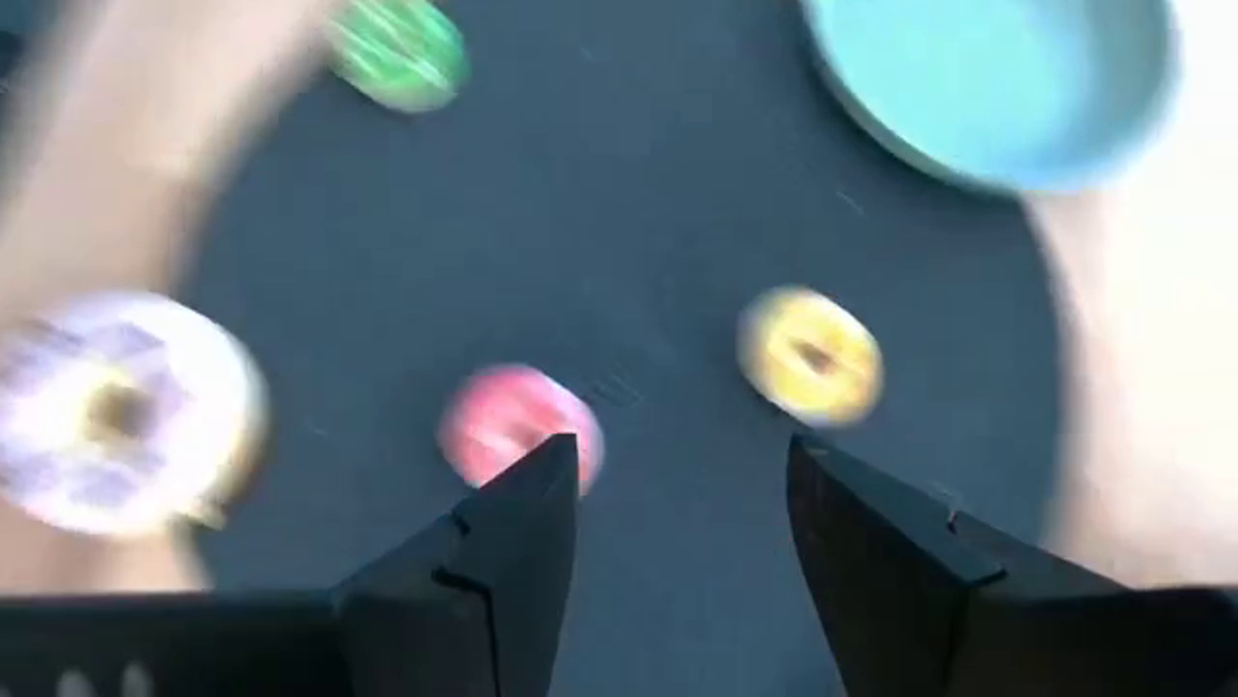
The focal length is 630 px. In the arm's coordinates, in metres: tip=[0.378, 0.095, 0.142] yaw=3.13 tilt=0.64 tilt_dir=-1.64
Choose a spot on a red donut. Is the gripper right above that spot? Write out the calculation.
Red donut: pixel (507, 424)
Where the gripper would land: (635, 496)
Offset right in the image ≈ -0.048 m
Offset up in the image ≈ 0.024 m
Image right, in the arm's axes = (cos(yaw), sin(yaw)) = (cos(3.13), sin(3.13)) = (-1.000, 0.012)
Image up, in the arm's axes = (-sin(yaw), cos(yaw)) = (-0.012, -1.000)
Move = offset right × image right + offset up × image up = -0.048 × (-1.000, 0.012) + 0.024 × (-0.012, -1.000) = (0.048, -0.025) m
Target = tip + move = (0.378, 0.095) + (0.048, -0.025) = (0.426, 0.070) m
Length of the move = √(0.048² + (-0.025)²) = 0.054 m
Lined up (within 0.02 m)? 0.054 ≥ 0.02, so no
